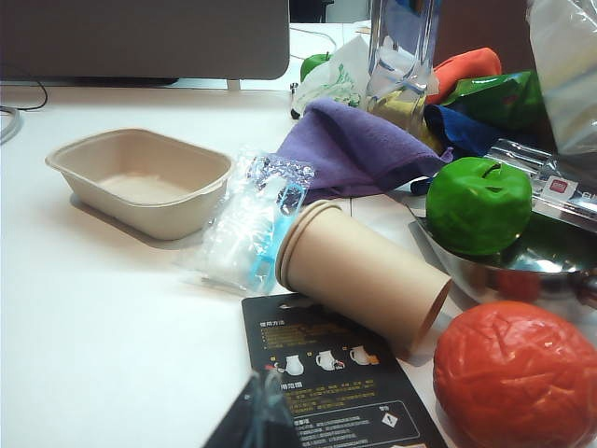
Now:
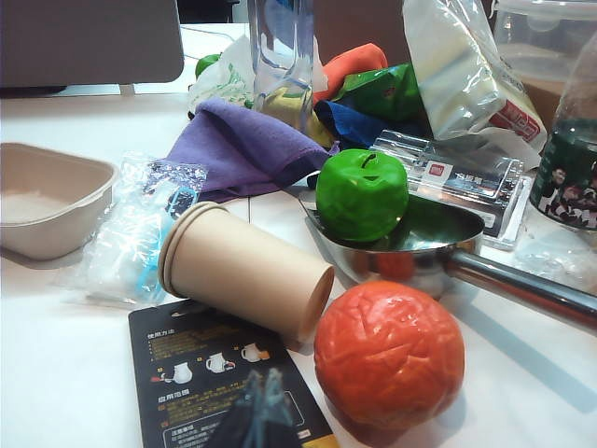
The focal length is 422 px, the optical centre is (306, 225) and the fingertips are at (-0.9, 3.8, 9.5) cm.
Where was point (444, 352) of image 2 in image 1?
[590, 387]
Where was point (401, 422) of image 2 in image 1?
out of view
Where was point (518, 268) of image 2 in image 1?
out of view
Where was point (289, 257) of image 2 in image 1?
[408, 264]
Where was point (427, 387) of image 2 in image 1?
[569, 422]
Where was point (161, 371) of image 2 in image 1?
[274, 361]
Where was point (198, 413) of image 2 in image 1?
[312, 408]
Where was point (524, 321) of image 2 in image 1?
out of view
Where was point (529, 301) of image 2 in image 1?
out of view
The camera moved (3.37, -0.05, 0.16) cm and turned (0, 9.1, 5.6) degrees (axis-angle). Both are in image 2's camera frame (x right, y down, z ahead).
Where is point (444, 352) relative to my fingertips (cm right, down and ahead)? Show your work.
In image 1: (590, 387)
Lens distortion: small
With the camera's turn undone = (590, 387) rotated by (0, -9.1, -5.6) degrees = (514, 350)
Parallax in x = 514 − 444 = 70 px
Pixels from centre = 514 − 306 = 208 px
Depth = (focal length × move right − pixels from centre × move ahead) / parallax = (422 × 3.37 − 208 × 0.16) / 70 = (1422.14 − 33.28) / 70 = 1388.86 / 70 = 19.8 cm
Right of the camera = (x − centre x) × depth / focal length = (444 − 306) × 19.8 / 422 = 6.5 cm
Down from the camera = (y − centre y) × depth / focal length = (352 − 225) × 19.8 / 422 = 6.0 cm
Offset = (right, down, depth) − fingertips = (6.5, 6.0, 19.8) − (-0.9, 3.8, 9.5) = (7.4, 2.2, 10.3) cm
Is that point where the fingertips would close? no
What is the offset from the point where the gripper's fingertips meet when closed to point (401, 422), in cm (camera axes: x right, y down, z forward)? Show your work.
In image 1: out of view, so can't triangulate
Estimated depth ≈ 20.2 cm
Right of the camera = (x − centre x) × depth / focal length = (401 − 306) × 20.2 / 422 = 4.5 cm
Down from the camera = (y − centre y) × depth / focal length = (422 − 225) × 20.2 / 422 = 9.4 cm
Offset = (right, down, depth) − fingertips = (4.5, 9.4, 20.2) − (-0.9, 3.8, 9.5) = (5.4, 5.6, 10.7) cm
Is that point where the fingertips would close? no
